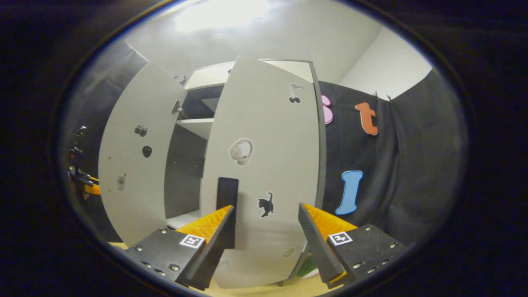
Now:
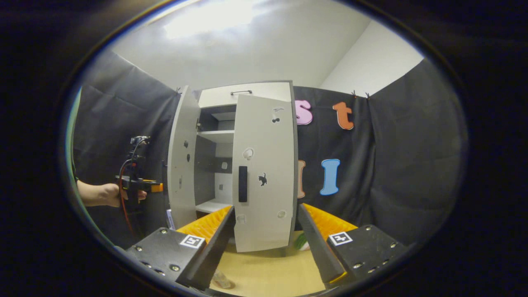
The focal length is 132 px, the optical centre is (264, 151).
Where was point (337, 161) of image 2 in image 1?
[360, 173]
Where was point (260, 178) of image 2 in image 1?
[257, 200]
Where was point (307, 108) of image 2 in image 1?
[327, 104]
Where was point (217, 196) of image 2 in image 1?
[201, 208]
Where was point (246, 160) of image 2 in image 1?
[236, 164]
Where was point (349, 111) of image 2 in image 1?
[373, 114]
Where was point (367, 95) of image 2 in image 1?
[389, 98]
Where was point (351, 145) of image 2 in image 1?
[375, 155]
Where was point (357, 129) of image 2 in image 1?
[382, 136]
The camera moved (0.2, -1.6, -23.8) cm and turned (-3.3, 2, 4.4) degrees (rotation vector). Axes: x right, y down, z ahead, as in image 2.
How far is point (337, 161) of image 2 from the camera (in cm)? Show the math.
Match in image 1: (360, 173)
Lens distortion: too large to triangulate
Estimated depth ~ 90.6 cm
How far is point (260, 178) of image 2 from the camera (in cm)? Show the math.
Match in image 1: (257, 200)
Lens distortion: too large to triangulate
Estimated depth ~ 50.4 cm
